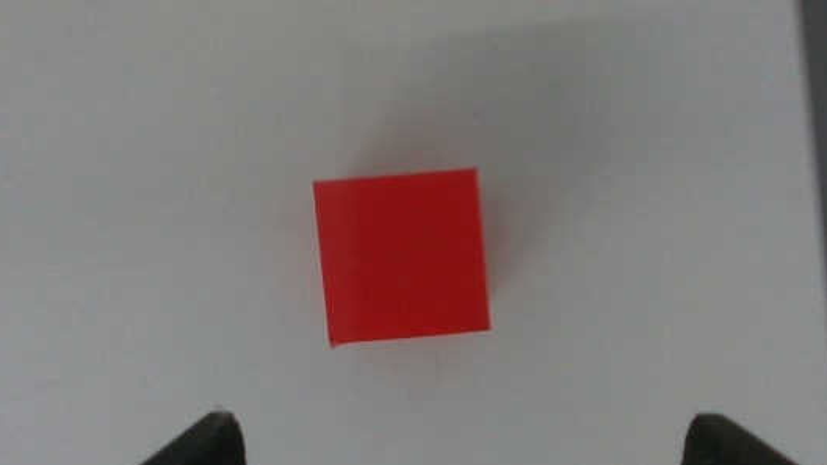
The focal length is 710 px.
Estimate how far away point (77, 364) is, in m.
0.267
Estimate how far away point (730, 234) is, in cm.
26.1
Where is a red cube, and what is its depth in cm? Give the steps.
Pixel: (401, 255)
Edges: (395, 176), (410, 337)
Size in the image = √((410 − 395)² + (337 − 176)²) = 162 px
Physical size ≈ 4.8 cm
Distance = focal length × physical size ÷ size in the image = 710 × 4.8 ÷ 162 = 21.0 cm
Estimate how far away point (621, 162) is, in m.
0.258
